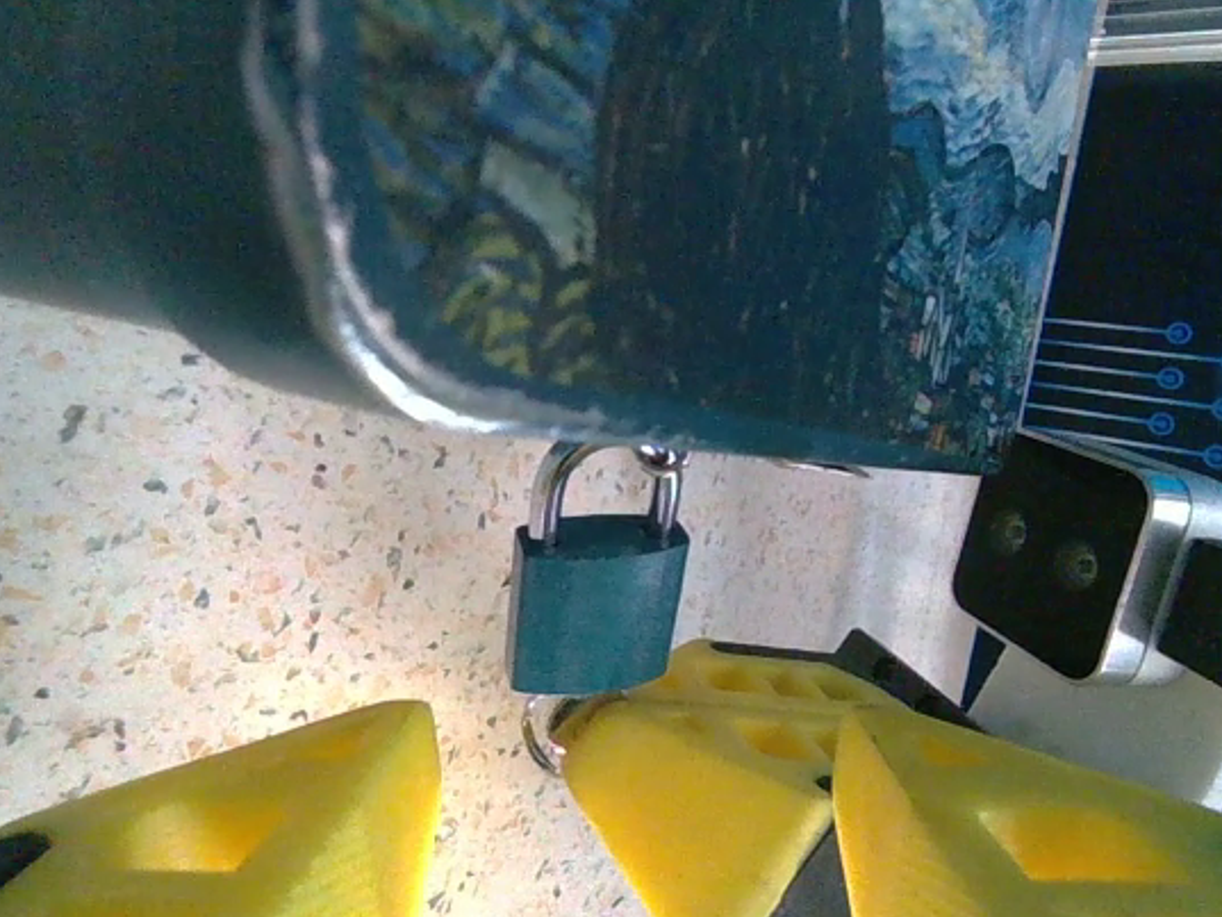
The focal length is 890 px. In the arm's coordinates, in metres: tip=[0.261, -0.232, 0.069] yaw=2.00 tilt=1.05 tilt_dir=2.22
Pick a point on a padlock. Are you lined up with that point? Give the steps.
Padlock: at (595, 579)
Spot straight below the gripper: (268, 607)
Offset right in the picture: about 0.023 m
Offset up in the picture: about 0.006 m
Picture right, in the arm's axes = (cos(yaw), sin(yaw)) = (cos(2.00), sin(2.00)) = (-0.416, 0.909)
Picture up, in the arm's axes = (-sin(yaw), cos(yaw)) = (-0.909, -0.416)
Move = offset right * picture right + offset up * picture up = 0.023 * (-0.416, 0.909) + 0.006 * (-0.909, -0.416) = (-0.015, 0.018) m
New position = tip + move = (0.261, -0.232) + (-0.015, 0.018) = (0.246, -0.214) m
Length of the move = sqrt((-0.015)^2 + 0.018^2) = 0.023 m
Lined up (within 0.02 m)? 0.023 >= 0.02, so no
